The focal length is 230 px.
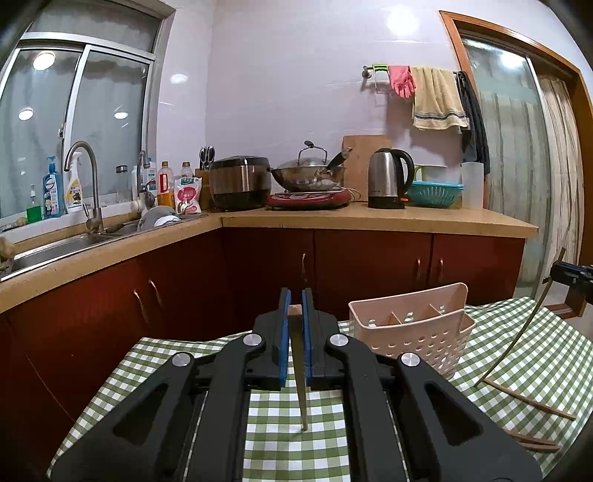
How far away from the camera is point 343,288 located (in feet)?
2.359

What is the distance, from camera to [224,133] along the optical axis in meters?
1.369

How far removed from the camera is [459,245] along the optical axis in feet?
1.824

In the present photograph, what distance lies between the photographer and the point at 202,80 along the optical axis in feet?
4.192

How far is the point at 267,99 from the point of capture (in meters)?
1.216

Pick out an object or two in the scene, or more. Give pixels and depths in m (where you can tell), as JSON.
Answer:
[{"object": "pink perforated caddy", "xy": [411, 334], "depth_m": 0.210}, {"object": "pale chopstick", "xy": [301, 378]}, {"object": "desk", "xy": [282, 445]}]

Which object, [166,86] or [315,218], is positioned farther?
[166,86]

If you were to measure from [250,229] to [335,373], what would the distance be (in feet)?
2.454

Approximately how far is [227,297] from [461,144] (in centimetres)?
136.2

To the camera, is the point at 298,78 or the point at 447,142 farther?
the point at 298,78

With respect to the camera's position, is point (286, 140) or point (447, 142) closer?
point (447, 142)

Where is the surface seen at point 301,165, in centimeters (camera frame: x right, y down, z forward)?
(1.6, -28.1, 84.0)

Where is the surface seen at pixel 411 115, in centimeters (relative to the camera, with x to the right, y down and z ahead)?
(60.7, -65.6, 96.7)

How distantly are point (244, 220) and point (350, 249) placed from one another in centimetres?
37.5

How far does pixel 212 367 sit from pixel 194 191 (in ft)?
3.530

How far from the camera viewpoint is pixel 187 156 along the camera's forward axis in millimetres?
1293

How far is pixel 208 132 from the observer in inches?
55.44

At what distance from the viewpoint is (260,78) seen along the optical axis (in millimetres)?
1194
